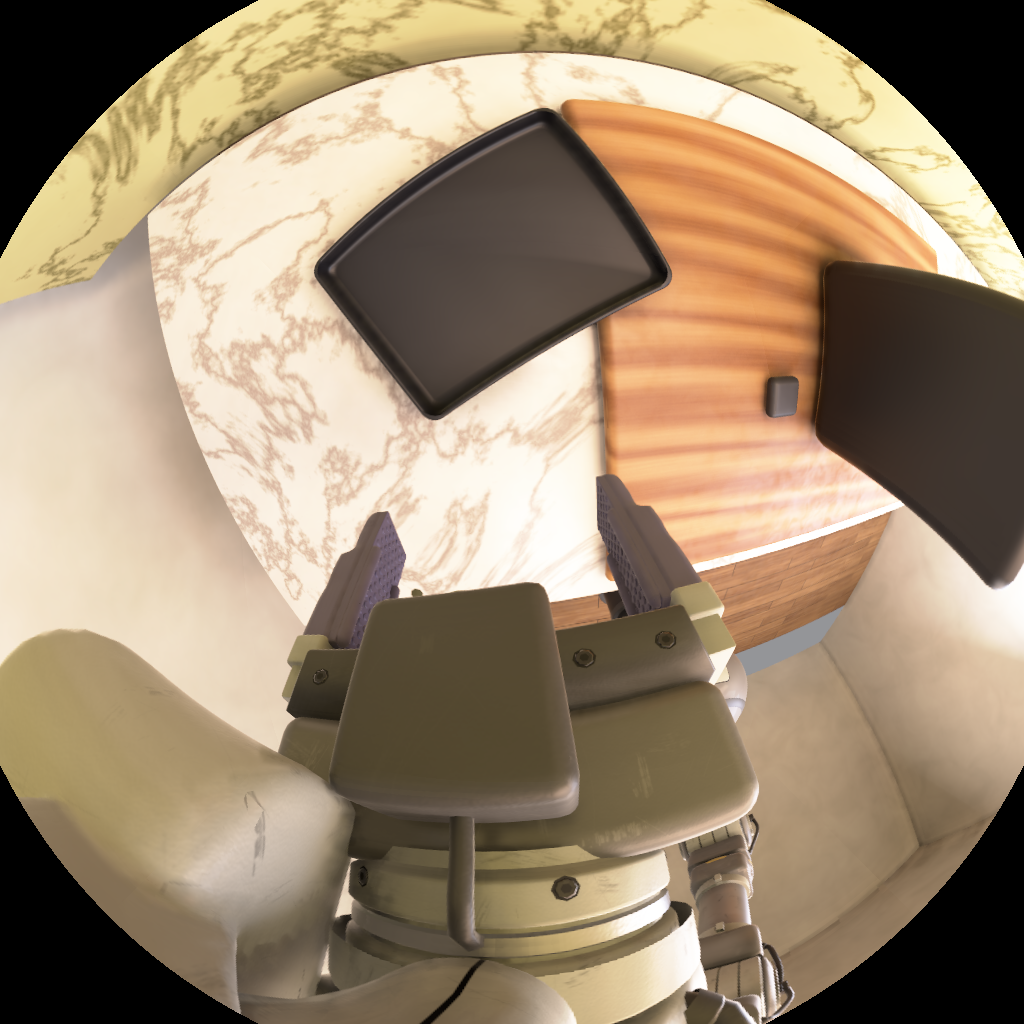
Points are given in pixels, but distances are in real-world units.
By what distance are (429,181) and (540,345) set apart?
189 millimetres

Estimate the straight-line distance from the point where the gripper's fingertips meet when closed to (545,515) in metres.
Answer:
0.259

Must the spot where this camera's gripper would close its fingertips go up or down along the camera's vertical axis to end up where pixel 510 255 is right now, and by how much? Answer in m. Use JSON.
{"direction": "up", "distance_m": 0.223}

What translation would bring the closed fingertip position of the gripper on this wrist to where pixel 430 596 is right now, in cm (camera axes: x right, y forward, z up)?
(-0.6, -10.2, -1.1)

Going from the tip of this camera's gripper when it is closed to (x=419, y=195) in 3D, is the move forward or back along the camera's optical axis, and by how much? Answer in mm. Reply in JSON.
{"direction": "forward", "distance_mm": 46}

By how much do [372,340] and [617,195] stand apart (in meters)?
0.250

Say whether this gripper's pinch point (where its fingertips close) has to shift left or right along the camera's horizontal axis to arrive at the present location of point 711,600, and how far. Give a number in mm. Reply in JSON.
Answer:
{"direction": "right", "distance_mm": 61}

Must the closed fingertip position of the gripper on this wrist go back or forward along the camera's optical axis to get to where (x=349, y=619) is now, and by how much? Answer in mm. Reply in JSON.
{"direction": "back", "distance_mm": 61}

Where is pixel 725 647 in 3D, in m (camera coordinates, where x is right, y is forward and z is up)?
(0.052, 0.068, -0.033)

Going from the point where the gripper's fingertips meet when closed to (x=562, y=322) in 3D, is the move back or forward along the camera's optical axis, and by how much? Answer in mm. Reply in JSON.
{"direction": "forward", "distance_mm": 113}

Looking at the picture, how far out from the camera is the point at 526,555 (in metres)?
0.444

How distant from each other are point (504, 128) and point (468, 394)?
25.2 cm

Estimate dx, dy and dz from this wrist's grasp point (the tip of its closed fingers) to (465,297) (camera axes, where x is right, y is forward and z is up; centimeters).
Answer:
(-3.3, 10.3, 19.2)

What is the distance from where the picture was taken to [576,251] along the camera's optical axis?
0.767ft

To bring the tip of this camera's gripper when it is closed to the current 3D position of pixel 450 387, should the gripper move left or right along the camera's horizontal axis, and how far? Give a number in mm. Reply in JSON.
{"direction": "left", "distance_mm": 50}

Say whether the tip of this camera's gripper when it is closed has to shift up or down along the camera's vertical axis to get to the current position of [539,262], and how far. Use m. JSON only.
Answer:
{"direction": "up", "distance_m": 0.218}

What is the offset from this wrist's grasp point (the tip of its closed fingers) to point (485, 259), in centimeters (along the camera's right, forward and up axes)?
(-1.5, 8.3, 22.1)

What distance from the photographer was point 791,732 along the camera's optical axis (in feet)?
6.749

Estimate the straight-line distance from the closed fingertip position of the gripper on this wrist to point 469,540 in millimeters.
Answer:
274

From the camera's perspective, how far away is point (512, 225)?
0.731 feet
